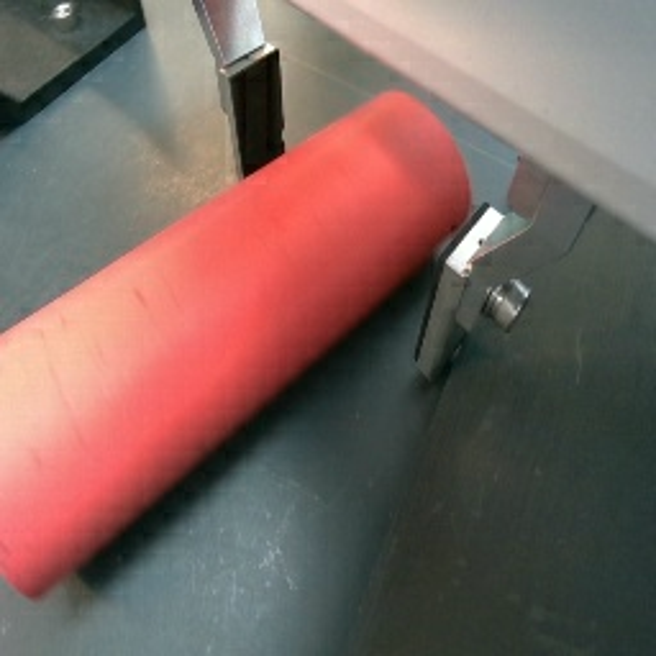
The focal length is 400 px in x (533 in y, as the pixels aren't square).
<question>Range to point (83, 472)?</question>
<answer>Depth: 9.0cm.</answer>
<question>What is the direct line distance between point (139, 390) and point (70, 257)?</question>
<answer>That's roughly 8.5cm.</answer>
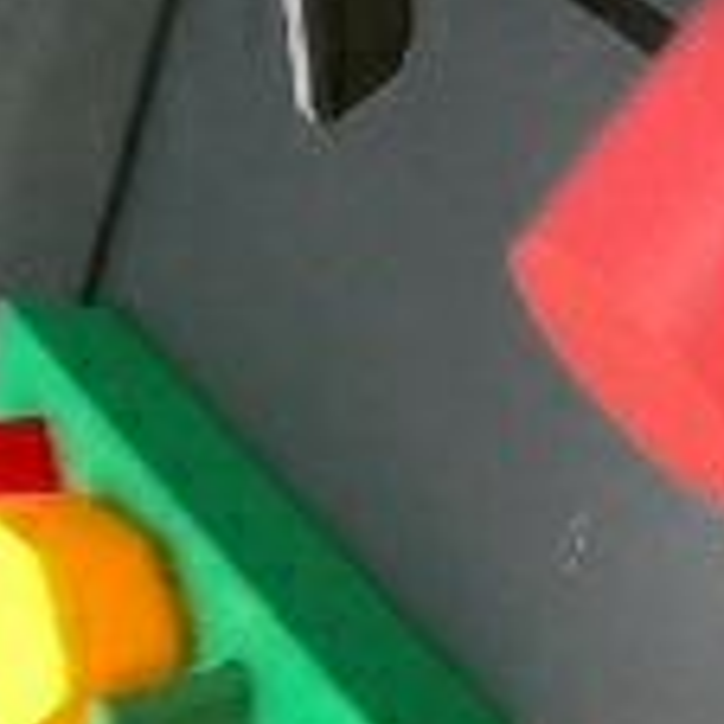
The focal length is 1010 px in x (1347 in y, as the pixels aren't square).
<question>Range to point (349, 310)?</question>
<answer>Depth: 35.3cm.</answer>
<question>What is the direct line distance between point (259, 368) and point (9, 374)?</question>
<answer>That's roughly 9.6cm.</answer>
